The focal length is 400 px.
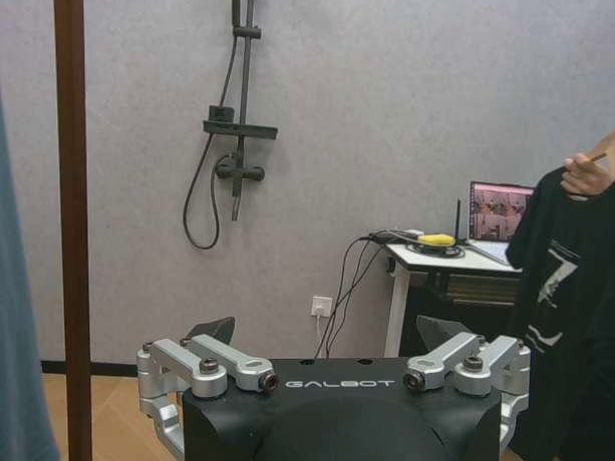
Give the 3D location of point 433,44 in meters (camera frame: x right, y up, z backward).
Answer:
(0.507, 0.748, -1.582)

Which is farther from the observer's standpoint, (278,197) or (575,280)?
(278,197)

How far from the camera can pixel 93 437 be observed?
1.375 m

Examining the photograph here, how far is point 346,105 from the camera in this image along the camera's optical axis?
5.267 ft

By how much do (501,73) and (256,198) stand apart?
113.4 centimetres

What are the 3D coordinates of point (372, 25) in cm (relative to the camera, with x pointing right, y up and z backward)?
(25.7, 81.0, -155.5)

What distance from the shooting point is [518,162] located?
5.545 ft

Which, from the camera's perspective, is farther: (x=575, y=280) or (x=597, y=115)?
(x=597, y=115)

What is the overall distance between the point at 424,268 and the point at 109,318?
4.397 ft

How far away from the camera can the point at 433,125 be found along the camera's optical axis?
1.641 m

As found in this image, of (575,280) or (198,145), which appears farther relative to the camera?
(198,145)

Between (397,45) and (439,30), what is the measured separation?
0.179 m

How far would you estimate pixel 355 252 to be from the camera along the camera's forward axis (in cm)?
170.7

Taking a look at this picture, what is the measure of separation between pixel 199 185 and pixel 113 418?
956mm

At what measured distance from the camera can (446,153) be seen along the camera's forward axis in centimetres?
166.5

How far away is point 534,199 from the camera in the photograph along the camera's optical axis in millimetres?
1004

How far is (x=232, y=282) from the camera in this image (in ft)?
5.591

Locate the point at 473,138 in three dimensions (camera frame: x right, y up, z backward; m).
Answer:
(0.697, 0.387, -1.660)

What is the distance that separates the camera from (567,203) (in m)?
0.845

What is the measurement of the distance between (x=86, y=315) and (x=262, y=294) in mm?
894

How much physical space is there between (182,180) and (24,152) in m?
0.629
